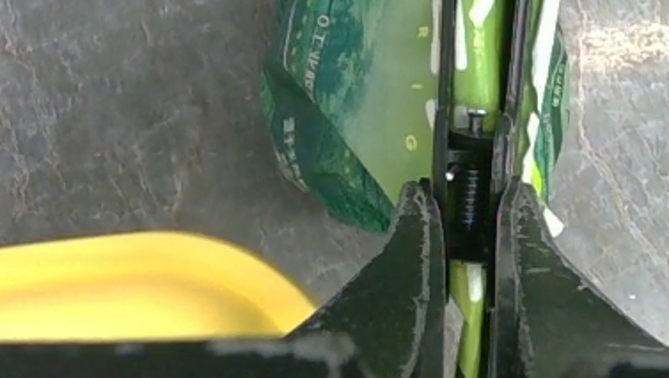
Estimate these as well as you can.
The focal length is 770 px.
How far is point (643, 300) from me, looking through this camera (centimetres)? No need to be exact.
~33 cm
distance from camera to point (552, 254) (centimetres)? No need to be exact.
~11 cm
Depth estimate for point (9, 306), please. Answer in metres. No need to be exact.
~0.25 m
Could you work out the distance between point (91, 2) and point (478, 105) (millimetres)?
~253 mm
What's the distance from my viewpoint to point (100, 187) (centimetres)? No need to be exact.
~35 cm
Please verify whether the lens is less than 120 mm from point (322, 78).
no
